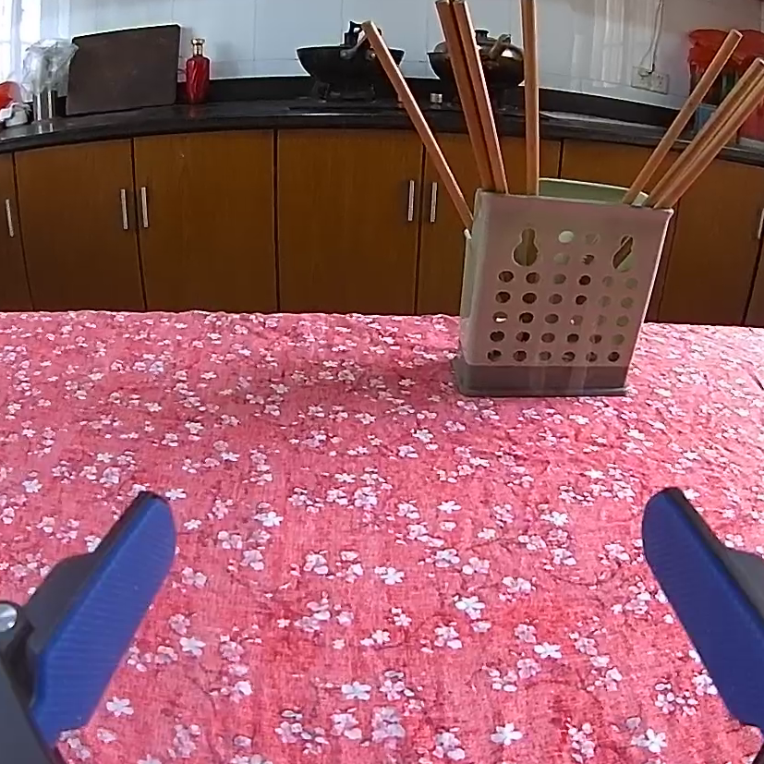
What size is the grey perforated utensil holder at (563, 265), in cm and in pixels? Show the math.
Actual span ≈ 15.7 cm
Opposite edges: (553, 395), (573, 181)
Span in the image = √((573 − 553)² + (395 − 181)²) = 215 px
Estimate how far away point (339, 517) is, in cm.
27.7
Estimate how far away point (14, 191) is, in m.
1.260
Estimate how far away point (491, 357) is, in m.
0.390
